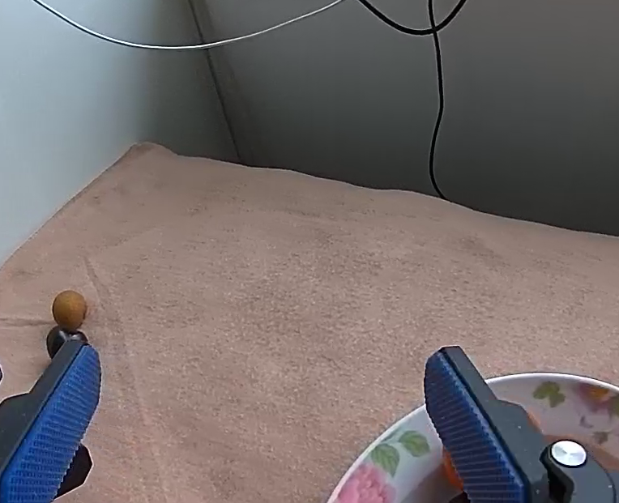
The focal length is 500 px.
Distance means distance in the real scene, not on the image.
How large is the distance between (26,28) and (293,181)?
0.255m

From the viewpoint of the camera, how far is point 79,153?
41.4 cm

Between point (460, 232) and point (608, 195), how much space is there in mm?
198

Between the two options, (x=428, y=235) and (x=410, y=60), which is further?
(x=410, y=60)

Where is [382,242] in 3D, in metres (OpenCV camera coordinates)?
(0.047, -0.006, 0.321)

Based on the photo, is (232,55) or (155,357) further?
(232,55)

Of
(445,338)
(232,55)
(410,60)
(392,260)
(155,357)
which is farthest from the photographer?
(232,55)

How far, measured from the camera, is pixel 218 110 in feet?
1.885

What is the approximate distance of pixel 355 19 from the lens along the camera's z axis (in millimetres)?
413

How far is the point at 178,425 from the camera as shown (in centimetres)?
25.6

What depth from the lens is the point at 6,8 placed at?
304 millimetres

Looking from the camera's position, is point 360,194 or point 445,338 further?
point 360,194

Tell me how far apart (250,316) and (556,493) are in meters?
0.244

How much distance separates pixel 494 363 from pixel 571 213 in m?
0.256

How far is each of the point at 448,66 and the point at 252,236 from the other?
0.736 ft

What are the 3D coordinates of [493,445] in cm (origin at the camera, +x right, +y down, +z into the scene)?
(3.4, 3.5, 8.1)

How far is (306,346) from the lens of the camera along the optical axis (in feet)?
0.915

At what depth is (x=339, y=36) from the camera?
43.3cm

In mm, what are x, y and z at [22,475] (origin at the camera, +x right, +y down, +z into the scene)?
(-46, 39, 67)

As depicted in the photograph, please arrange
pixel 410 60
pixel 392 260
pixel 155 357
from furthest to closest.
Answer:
pixel 410 60
pixel 392 260
pixel 155 357

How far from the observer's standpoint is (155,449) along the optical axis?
24.5 centimetres

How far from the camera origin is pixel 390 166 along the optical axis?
19.87 inches

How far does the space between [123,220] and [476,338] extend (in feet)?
0.937
